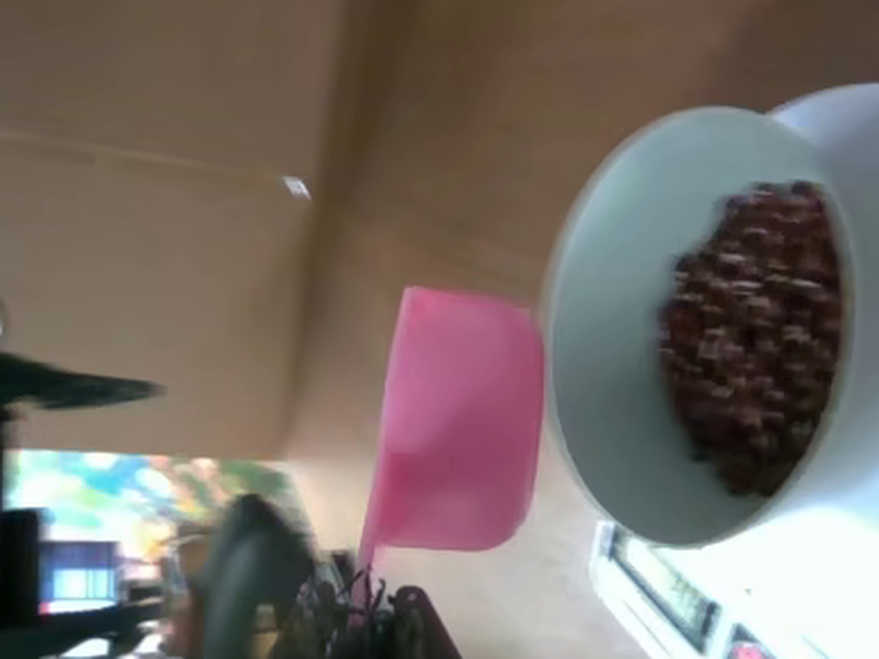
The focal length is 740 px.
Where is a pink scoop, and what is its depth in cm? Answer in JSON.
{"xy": [454, 488], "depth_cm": 9.8}
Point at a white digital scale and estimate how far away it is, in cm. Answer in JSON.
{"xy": [855, 632], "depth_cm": 21.1}
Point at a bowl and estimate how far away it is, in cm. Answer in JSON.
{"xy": [710, 150], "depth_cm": 21.5}
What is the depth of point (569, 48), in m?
0.422
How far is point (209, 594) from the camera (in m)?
1.747
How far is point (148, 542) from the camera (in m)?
2.672
